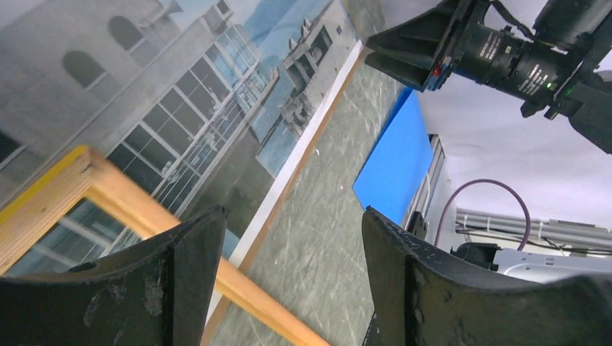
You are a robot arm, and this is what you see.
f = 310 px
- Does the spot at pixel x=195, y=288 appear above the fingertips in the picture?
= no
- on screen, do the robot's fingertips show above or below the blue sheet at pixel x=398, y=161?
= below
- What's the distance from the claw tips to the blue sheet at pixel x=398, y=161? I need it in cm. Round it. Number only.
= 39
